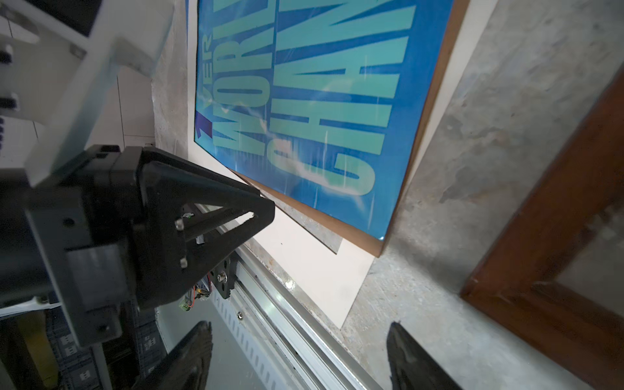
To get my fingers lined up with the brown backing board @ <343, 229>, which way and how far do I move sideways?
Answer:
Right 3.1 centimeters
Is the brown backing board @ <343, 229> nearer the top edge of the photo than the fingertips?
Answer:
Yes
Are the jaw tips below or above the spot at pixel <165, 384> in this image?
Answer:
Above
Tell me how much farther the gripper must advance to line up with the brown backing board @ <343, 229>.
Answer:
6.9 centimeters
